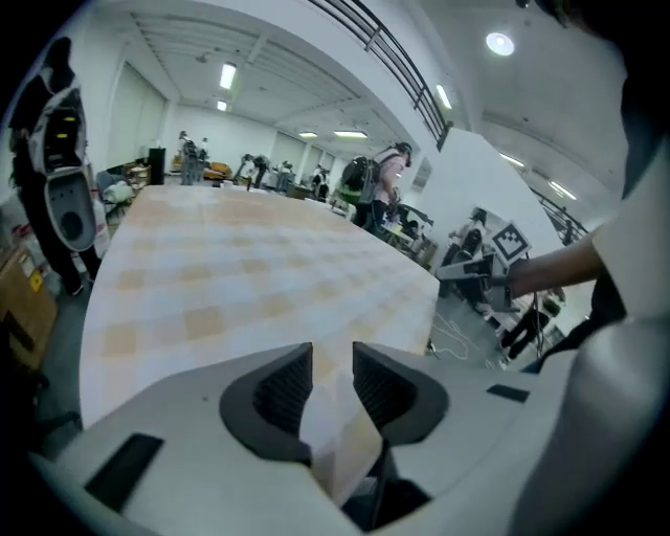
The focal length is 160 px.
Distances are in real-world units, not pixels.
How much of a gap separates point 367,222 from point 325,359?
1.472m

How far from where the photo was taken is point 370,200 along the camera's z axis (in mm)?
1335

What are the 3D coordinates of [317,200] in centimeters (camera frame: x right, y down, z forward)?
(-43.3, -174.2, 392.8)

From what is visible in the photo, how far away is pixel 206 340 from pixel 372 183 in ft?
4.788

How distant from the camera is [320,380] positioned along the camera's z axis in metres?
0.122

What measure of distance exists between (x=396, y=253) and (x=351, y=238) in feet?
0.668

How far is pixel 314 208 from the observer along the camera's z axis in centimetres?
70.7

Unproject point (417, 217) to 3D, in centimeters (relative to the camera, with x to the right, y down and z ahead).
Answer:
(150.4, -90.8, 261.0)

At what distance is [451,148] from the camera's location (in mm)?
2924

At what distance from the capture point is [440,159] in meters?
3.193

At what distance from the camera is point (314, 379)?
12.2 cm

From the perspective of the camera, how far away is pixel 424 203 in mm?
3629

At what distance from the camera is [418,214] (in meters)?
2.635

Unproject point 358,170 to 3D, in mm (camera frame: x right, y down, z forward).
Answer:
(207, -830, 1218)

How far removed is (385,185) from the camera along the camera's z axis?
127.6cm
